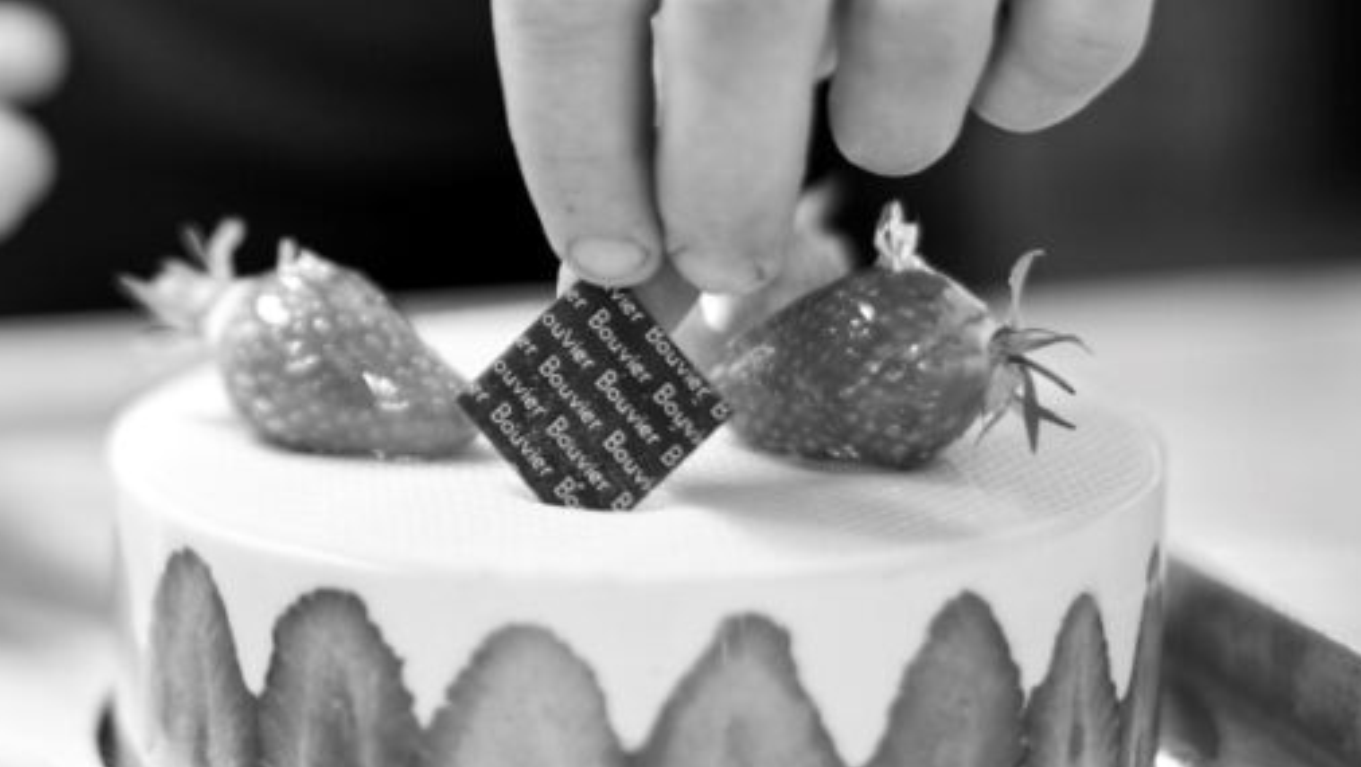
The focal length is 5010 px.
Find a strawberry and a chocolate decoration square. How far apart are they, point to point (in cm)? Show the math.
Strawberry: pixel (886, 361), depth ≈ 73.5 cm
Chocolate decoration square: pixel (593, 402), depth ≈ 72.5 cm
Offset in the image plane ≈ 4.4 cm
Depth offset = 73.5 − 72.5 = 1.0 cm
Total distance = √(offset in the image plane² + depth offset²) = √(4.4² + 1.0²) = 4.5 cm
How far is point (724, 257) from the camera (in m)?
0.69
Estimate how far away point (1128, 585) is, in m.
0.74
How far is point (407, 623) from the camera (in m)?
0.70
